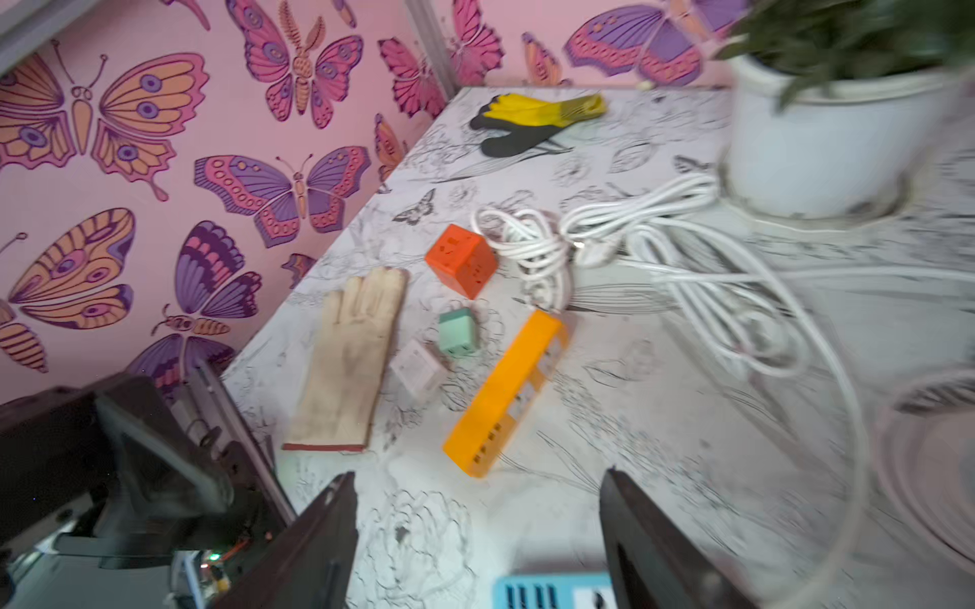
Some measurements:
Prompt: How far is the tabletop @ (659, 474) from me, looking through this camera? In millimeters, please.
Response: approx. 283 millimeters

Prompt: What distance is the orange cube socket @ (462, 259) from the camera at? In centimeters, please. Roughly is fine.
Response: approx. 41 centimeters

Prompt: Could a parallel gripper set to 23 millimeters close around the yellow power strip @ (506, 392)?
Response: no

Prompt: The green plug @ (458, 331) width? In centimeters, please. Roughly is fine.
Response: approx. 5 centimeters

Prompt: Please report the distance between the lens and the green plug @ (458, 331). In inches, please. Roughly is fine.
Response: approx. 16 inches

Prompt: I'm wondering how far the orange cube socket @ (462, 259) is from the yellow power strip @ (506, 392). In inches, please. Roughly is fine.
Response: approx. 6 inches

